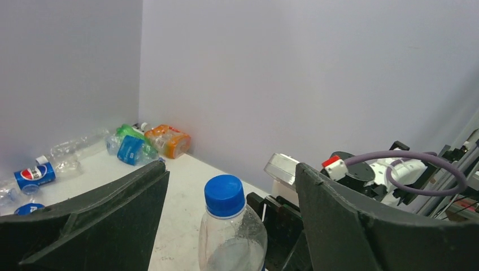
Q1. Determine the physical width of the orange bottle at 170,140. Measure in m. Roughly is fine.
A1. 0.16 m.

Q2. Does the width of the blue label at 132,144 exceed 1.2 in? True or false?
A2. True.

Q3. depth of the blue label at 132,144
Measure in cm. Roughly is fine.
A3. 80 cm.

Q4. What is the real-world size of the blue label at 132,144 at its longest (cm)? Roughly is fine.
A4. 9 cm.

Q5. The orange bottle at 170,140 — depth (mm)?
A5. 865 mm.

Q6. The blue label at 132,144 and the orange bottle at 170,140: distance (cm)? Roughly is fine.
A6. 13 cm.

